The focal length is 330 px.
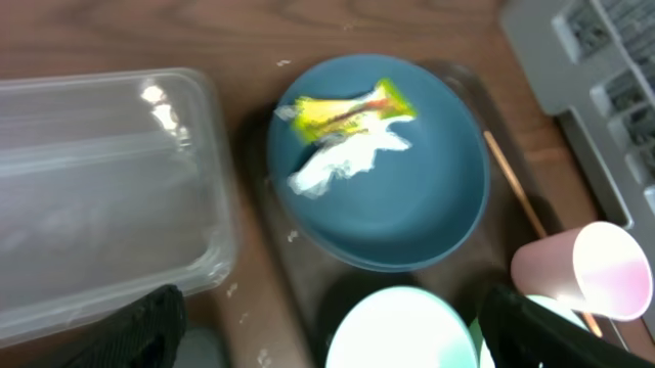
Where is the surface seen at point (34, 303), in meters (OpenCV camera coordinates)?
(-0.222, 0.089, 0.247)

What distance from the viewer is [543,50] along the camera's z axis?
0.410 metres

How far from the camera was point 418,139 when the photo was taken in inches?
13.48

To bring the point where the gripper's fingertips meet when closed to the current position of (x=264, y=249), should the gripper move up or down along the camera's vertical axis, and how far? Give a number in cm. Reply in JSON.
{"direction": "down", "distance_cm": 2.4}

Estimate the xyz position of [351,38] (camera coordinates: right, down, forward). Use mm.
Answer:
(25, -173, 390)

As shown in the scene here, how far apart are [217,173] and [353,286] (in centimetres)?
16.3

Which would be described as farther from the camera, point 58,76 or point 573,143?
point 573,143

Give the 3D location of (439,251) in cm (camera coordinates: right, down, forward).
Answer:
(9.2, 5.6, 27.8)

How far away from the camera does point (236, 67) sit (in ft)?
1.131

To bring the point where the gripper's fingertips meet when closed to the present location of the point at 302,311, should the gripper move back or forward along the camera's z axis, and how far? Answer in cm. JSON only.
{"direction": "forward", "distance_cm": 19.2}

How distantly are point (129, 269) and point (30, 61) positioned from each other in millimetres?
215

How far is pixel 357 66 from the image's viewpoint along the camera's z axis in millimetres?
319

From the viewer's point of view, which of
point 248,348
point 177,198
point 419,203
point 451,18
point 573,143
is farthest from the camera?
point 451,18

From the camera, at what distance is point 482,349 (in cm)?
27.0

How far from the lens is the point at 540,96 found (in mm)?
422

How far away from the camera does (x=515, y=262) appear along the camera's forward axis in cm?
34.0

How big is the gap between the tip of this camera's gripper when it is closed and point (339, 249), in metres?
0.186

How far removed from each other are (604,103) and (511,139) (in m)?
0.099

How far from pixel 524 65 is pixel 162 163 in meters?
0.451

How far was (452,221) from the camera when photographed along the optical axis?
29.8cm

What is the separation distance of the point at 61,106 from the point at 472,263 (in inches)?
16.32

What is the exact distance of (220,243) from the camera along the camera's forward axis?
11.35 inches

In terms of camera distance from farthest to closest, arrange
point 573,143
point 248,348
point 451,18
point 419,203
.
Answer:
point 451,18 → point 573,143 → point 419,203 → point 248,348

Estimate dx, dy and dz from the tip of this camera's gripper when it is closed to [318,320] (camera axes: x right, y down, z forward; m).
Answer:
(-0.009, 0.084, 0.192)

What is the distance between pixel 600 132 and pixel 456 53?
0.608ft

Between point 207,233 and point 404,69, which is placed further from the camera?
point 404,69
